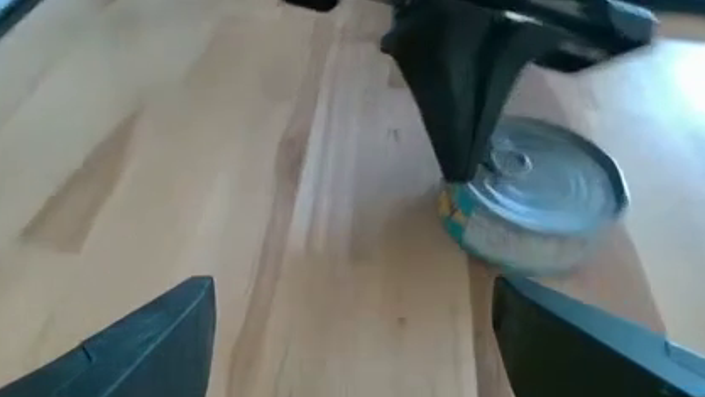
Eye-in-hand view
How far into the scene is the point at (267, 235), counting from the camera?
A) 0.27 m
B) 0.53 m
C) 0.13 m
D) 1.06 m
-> A
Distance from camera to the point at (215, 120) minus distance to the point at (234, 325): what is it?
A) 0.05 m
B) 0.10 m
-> B
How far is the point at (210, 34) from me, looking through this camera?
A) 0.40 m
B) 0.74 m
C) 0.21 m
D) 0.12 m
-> A
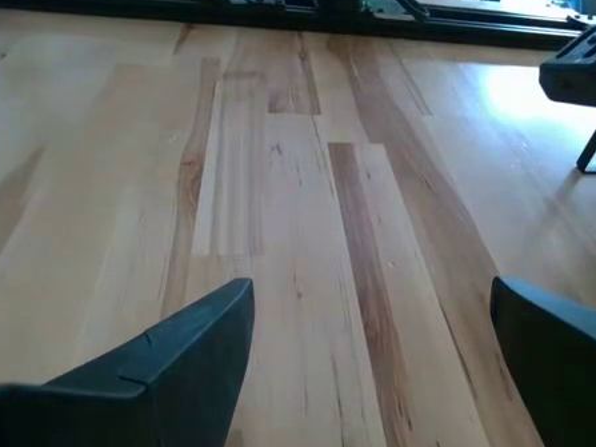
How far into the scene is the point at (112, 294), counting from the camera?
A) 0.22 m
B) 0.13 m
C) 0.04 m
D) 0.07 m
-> A
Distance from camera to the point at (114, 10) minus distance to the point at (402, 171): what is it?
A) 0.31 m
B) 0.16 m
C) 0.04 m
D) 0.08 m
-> B
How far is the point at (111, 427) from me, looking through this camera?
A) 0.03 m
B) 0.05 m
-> B
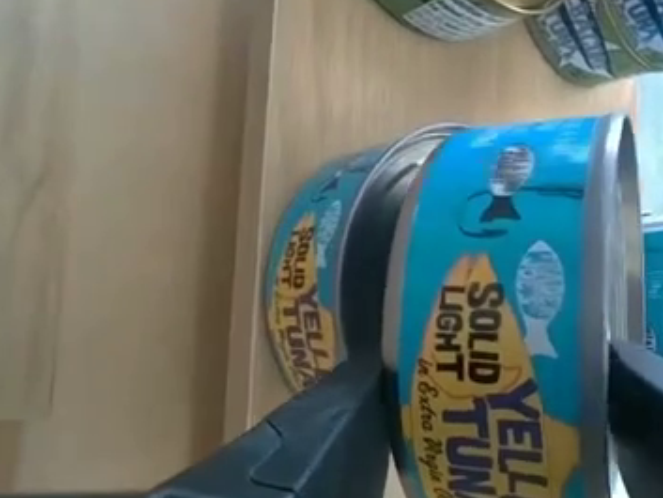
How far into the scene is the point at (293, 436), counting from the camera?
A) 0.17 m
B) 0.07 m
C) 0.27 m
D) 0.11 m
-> B
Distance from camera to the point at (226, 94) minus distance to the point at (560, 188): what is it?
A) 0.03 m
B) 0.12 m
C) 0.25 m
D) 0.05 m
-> B
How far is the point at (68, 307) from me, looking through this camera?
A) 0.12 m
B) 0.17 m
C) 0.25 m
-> B
